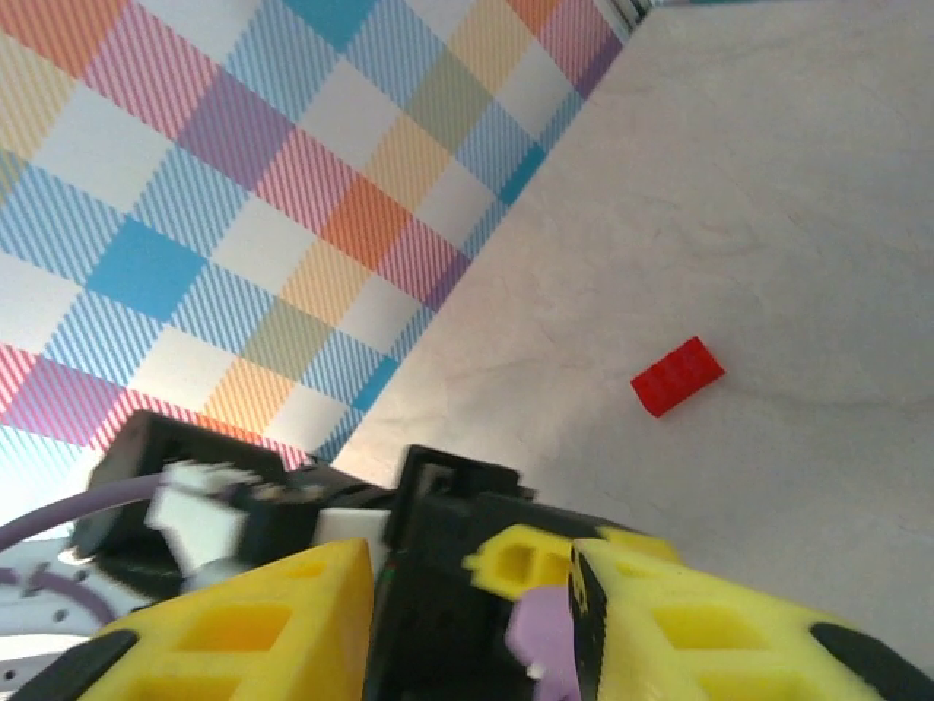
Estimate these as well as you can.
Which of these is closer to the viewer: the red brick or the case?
The case.
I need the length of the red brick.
6.4 cm.
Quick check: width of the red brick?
3.7 cm.
